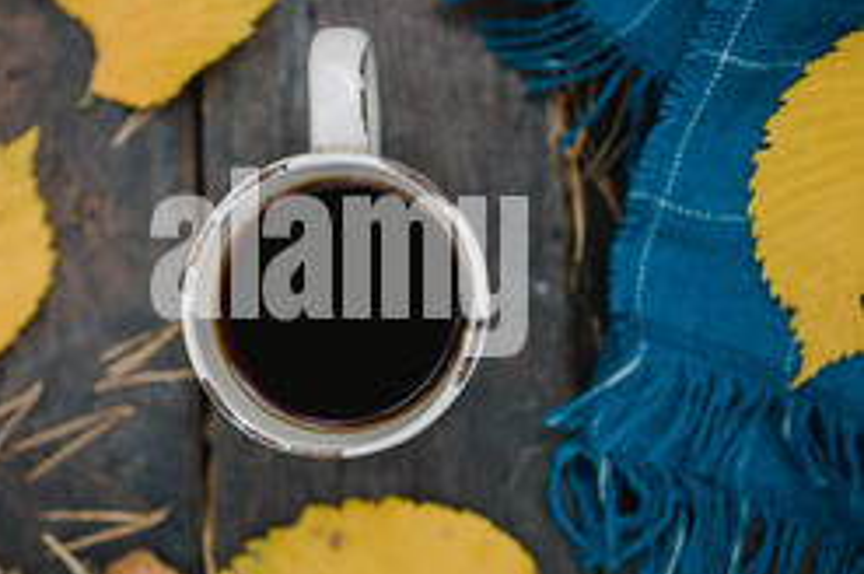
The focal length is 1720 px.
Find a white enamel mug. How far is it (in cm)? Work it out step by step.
Location: (306, 173)
Endpoints: (309, 456), (351, 29)
Apparent size = √((351 − 309)² + (456 − 29)²) = 429 px
Actual size ≈ 11.3 cm
Distance from the camera = focal length × actual size / apparent size = 1720 × 11.3 / 429 = 45.3 cm
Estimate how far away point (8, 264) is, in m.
0.486
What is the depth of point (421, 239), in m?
0.466
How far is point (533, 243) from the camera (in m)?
0.490
